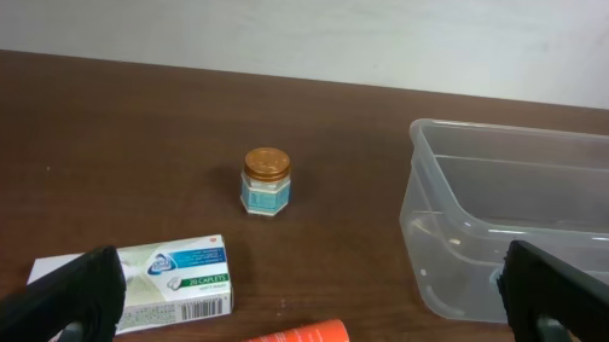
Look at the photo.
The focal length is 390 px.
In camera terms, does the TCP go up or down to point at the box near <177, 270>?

In my own camera frame, to point at the box near <177, 270> I have to go down.

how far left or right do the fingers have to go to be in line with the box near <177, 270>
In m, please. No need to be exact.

The left/right displacement of the box near <177, 270> relative to the tool tip is 0.09 meters to the left.

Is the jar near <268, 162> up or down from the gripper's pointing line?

In the gripper's frame, pointing straight at the jar near <268, 162> requires the gripper to move down.

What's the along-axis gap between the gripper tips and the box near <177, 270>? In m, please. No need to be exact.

To be level with the box near <177, 270>, the gripper must still advance 0.12 meters.

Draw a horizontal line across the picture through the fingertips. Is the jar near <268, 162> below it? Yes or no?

No.

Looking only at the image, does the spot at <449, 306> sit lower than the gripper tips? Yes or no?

Yes.

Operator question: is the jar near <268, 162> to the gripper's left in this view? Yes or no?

yes

